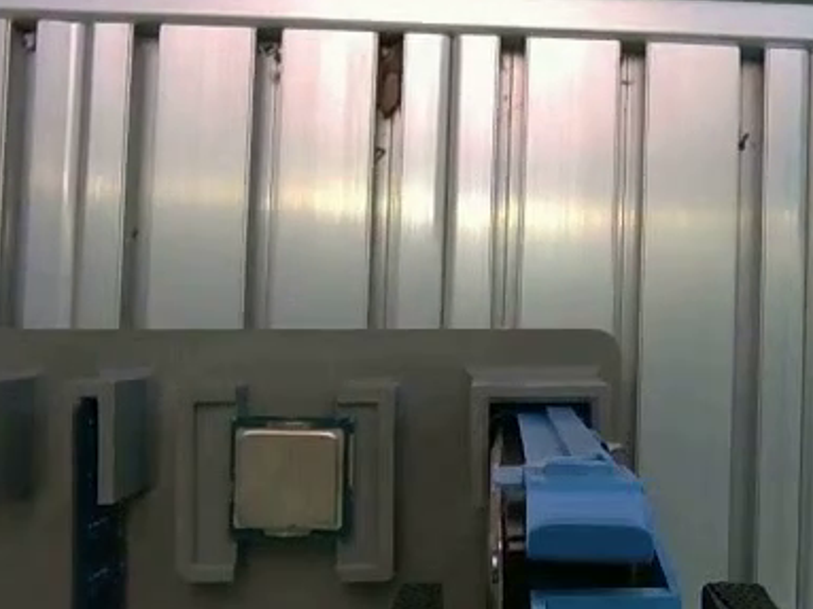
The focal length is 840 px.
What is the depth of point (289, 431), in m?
0.250
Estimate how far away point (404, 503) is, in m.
0.260
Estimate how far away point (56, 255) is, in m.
0.270
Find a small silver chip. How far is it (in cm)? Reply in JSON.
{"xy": [285, 463], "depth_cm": 24.9}
